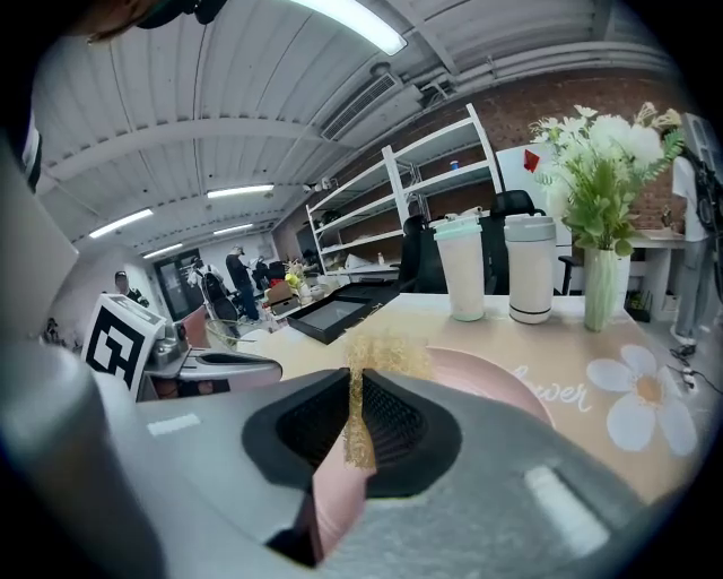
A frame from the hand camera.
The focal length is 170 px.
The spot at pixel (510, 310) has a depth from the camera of 0.257 meters.
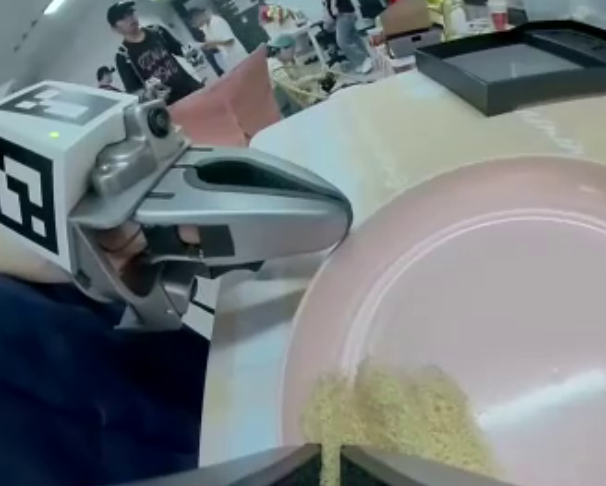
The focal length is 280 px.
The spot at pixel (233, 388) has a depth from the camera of 0.169 meters.
